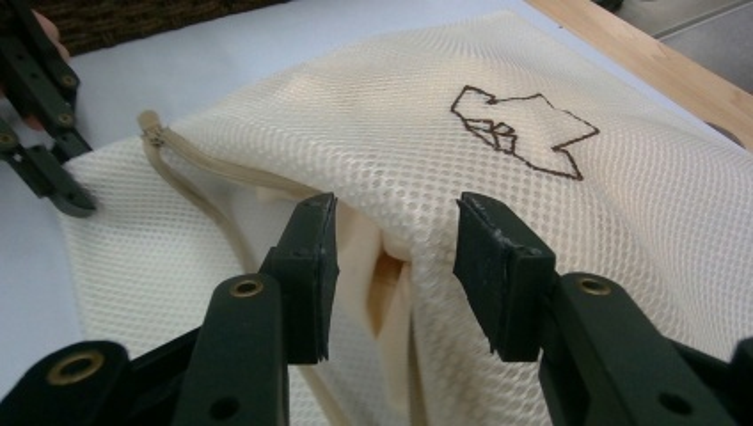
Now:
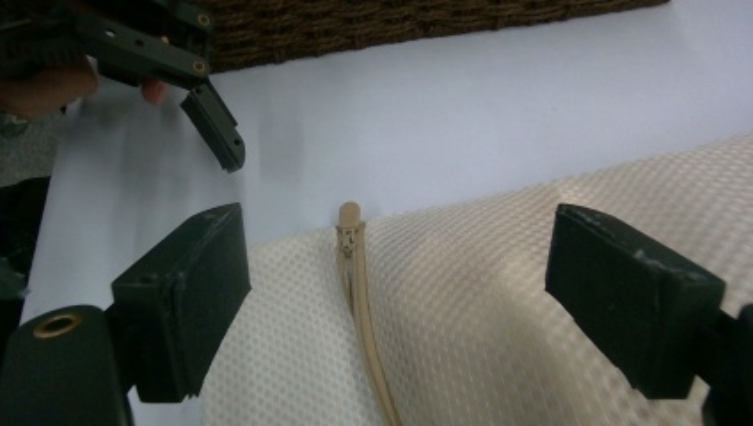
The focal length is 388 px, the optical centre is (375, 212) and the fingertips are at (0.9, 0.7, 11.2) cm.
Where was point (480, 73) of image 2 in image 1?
[276, 31]
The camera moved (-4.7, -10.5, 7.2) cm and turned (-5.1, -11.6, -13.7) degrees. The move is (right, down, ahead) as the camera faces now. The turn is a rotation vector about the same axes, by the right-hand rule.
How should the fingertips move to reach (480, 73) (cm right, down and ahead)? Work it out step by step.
Match in image 1: (276, 31)
Lens distortion: small
Corrected for the turn = (276, 31) rotated by (5.1, 11.6, 13.7) degrees = (404, -18)
Shift in y = -18 - 73 = -91 px
Pixels from centre = -18 - 212 = -230 px
Depth = (focal length * move down - pixels from centre * move ahead) / shift = (388 * (-10.5) - (-230) * 7.2) / (-91) = (-4074 - (-1656)) / (-91) = -2418 / (-91) = 26.6 cm
Right of the camera = (x - centre x) * depth / focal length = (480 - 375) * 26.6 / 388 = 7.2 cm
Down from the camera = (y - centre y) * depth / focal length = (73 - 212) * 26.6 / 388 = -9.5 cm
From the fingertips = (right, down, depth) - fingertips = (7.2, -9.5, 26.6) - (0.9, 0.7, 11.2) = (6.3, -10.2, 15.4) cm
If I closed now, would that point be between the fingertips? no
